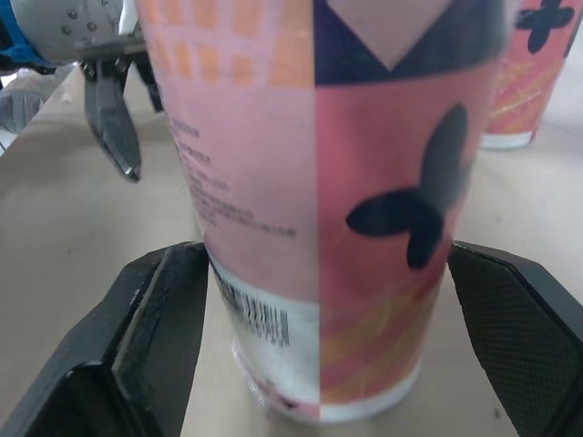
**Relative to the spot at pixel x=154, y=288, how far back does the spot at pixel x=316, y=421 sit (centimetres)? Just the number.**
3.0

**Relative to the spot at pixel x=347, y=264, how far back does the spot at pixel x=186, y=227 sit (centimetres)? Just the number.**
10.8

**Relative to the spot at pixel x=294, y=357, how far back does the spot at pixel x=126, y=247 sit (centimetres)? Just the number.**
8.2

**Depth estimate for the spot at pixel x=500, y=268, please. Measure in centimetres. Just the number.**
7.4

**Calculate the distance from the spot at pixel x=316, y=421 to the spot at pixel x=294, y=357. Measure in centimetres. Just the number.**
3.1

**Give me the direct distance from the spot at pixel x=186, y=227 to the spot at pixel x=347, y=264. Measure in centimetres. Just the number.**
12.4

